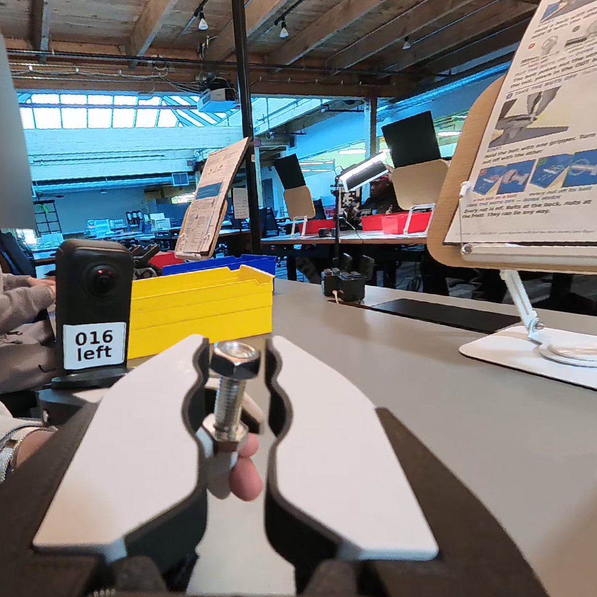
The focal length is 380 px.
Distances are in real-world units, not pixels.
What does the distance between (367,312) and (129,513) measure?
773mm

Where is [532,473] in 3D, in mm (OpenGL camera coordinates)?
(175, -136, -307)

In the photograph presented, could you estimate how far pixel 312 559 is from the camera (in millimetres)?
65

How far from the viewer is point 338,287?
952 mm

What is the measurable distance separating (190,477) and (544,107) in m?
0.57

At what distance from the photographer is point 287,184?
124.95 inches

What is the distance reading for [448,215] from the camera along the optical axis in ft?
1.82

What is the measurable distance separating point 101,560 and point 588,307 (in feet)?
7.94

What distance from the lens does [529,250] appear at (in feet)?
1.50

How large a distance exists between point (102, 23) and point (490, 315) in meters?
6.08

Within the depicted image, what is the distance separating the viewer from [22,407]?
899 millimetres

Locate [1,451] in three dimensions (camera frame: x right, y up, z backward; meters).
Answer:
(-0.209, -0.106, -0.228)

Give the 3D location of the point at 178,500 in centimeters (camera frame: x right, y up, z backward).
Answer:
(-2.2, -3.7, -6.3)

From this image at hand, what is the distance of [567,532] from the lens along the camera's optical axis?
24.9 centimetres

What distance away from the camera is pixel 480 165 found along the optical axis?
543 mm

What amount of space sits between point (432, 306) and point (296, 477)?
78.0cm

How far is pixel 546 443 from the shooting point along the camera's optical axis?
13.60 inches
